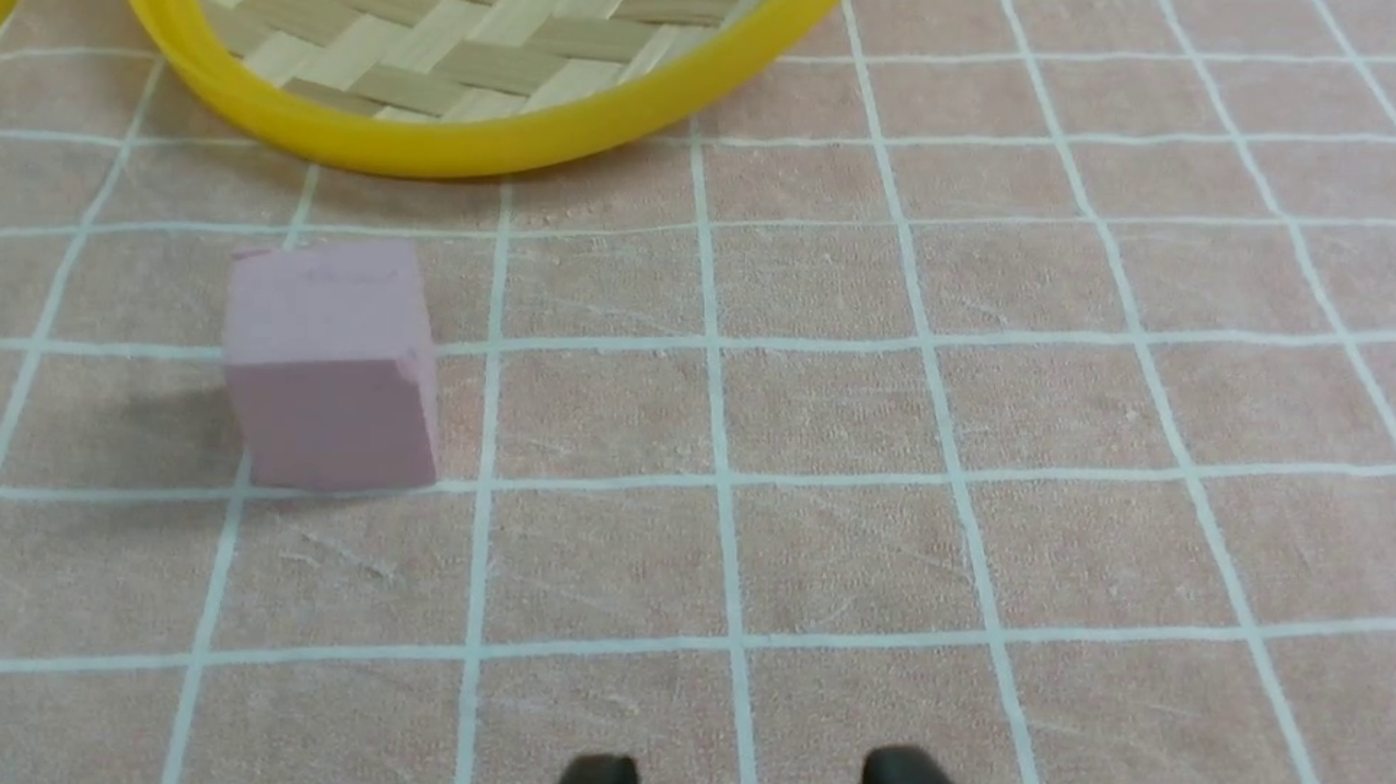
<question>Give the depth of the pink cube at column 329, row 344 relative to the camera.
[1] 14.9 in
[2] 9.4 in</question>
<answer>2</answer>
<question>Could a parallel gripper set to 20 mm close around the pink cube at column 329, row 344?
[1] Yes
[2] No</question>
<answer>2</answer>
